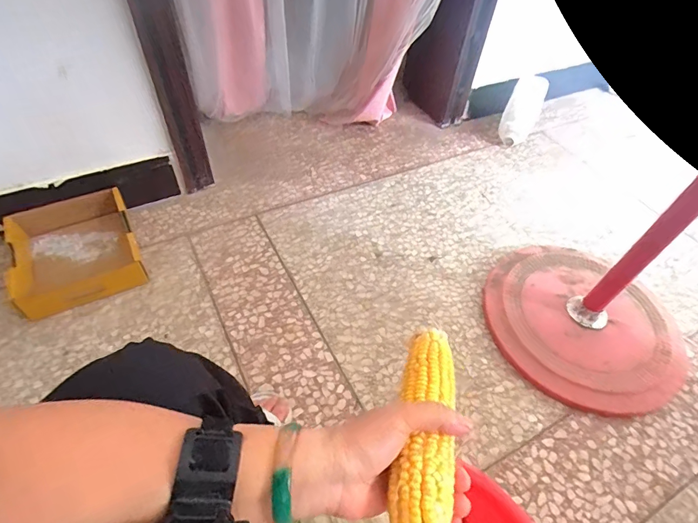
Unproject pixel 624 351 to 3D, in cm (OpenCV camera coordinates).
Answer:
(55.1, 18.0, 80.8)

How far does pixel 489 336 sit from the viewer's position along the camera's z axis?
2.801ft

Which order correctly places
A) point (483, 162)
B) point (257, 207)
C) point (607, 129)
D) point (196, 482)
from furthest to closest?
point (607, 129), point (483, 162), point (257, 207), point (196, 482)

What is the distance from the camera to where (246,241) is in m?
0.970

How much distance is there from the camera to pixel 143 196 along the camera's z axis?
3.275 ft

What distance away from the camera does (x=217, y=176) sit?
1059mm

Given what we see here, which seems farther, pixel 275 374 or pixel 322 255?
pixel 322 255

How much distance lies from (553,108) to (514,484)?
1.240 meters

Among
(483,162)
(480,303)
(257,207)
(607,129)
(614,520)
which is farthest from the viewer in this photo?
(607,129)

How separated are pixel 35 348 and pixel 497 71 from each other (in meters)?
1.392

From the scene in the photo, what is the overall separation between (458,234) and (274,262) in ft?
1.531

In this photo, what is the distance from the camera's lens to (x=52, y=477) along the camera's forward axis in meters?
0.215

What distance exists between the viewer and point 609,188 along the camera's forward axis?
46.14 inches

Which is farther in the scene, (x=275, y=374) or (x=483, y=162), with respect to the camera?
(x=483, y=162)

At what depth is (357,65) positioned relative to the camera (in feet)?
3.877

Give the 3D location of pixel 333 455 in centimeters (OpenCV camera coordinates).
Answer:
(-1.0, 12.8, 26.5)

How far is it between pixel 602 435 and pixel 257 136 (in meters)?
1.099

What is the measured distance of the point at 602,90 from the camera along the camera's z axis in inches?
59.77

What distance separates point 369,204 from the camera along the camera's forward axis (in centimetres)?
106.7

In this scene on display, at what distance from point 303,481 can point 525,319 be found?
0.710 metres

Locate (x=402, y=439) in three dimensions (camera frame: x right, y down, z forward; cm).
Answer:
(3.7, 12.4, 28.2)

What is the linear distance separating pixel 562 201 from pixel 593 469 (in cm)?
69.3

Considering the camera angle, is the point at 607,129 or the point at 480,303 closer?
the point at 480,303
